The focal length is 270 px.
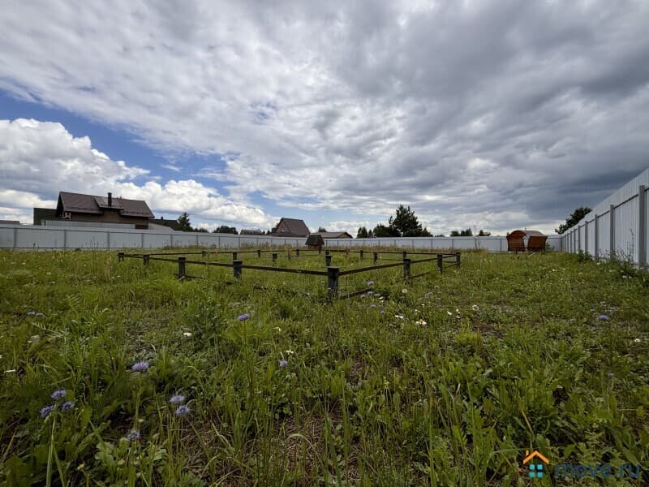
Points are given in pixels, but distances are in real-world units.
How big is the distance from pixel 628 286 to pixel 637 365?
4.00 metres

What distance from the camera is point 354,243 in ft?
119

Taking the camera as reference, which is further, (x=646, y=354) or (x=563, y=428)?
(x=646, y=354)

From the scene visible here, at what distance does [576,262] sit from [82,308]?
1389cm

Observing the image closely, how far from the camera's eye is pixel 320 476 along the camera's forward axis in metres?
1.27

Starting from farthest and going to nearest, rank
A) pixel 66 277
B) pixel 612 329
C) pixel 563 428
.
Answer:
pixel 66 277 > pixel 612 329 > pixel 563 428

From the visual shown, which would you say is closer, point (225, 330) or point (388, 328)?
point (225, 330)

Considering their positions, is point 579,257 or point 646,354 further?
point 579,257

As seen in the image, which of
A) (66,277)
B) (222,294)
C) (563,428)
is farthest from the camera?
(66,277)

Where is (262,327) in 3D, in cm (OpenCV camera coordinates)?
(-62, 83, 267)

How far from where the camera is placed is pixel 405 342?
2.66 m

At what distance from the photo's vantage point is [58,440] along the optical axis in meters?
1.27

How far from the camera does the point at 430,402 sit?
148 cm

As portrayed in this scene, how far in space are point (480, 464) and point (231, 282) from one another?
4.63m

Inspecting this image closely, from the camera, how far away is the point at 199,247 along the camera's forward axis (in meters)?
21.2

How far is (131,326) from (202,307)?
3.20ft

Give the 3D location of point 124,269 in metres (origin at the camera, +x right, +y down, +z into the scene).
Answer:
(-5.03, 0.64, 6.77)

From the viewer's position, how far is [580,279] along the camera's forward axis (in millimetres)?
6070

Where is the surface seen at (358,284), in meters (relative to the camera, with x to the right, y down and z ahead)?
(0.71, 0.86, 5.67)

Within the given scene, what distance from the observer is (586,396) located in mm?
1685

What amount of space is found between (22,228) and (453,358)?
92.3 ft

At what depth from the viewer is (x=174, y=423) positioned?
1470mm

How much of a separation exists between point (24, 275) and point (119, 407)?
5.68 meters
